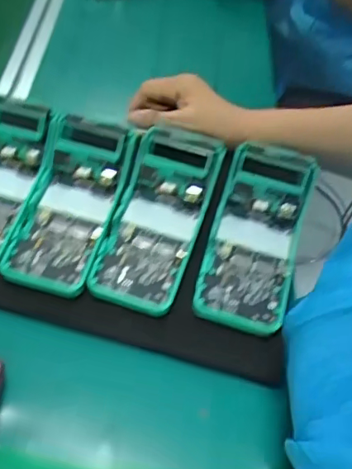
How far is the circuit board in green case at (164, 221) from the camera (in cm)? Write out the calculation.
Endpoints: (188, 131), (124, 306)
Real size ≈ 17.0 cm
Size in the image = √((188 − 124)² + (306 − 131)²) = 186 px
Focal length ≈ 510 px
Distance = focal length × real size ÷ size in the image = 510 × 17.0 ÷ 186 = 46.6 cm
